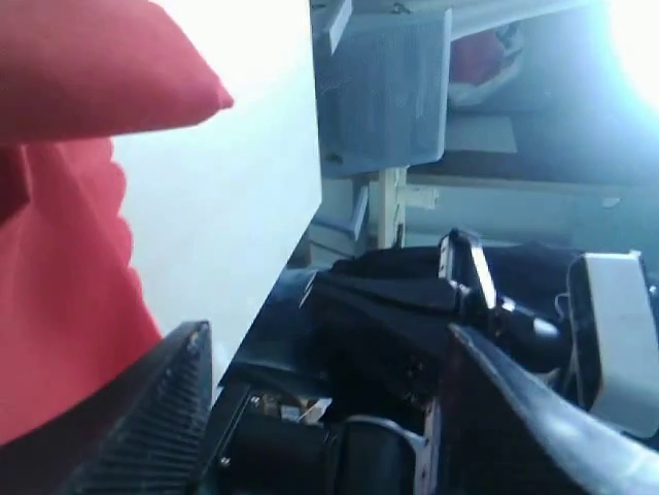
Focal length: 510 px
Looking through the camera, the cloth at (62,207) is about 25.7 cm away.
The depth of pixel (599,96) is 239.8 cm.
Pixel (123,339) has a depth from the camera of 30.5 cm.
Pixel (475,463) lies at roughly 10.1 cm from the camera.
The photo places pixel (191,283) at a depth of 41.1 cm.
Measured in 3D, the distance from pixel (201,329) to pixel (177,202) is 28.8 cm.
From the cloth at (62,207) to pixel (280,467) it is 30.3 cm.
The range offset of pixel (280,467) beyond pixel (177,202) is 6.2 cm.
